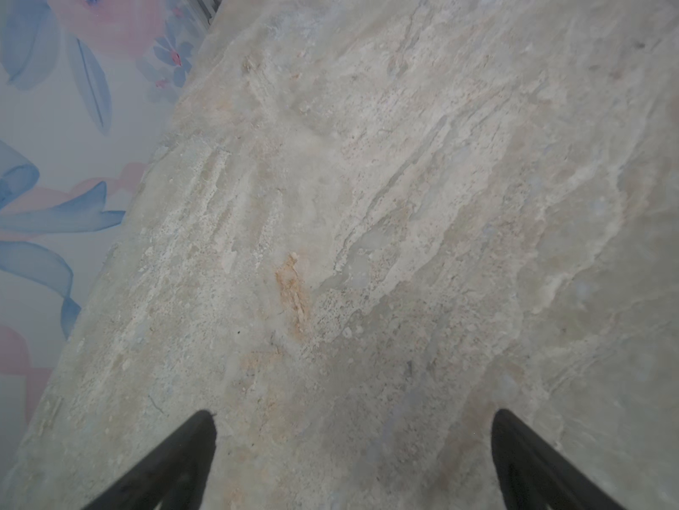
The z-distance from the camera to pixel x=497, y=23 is 8.7 inches.
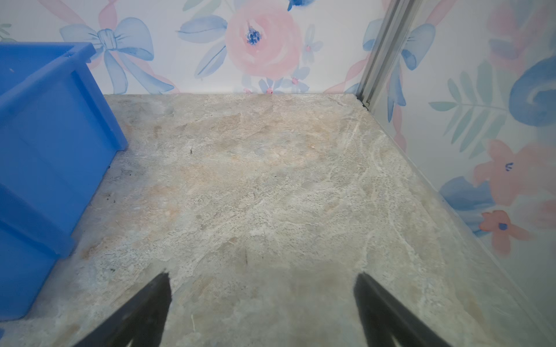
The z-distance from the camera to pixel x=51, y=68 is 6.7 inches.
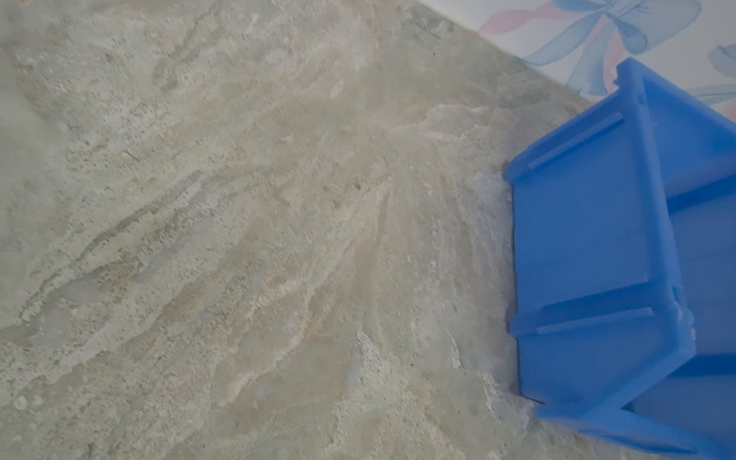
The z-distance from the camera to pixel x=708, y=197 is 16.7 inches.
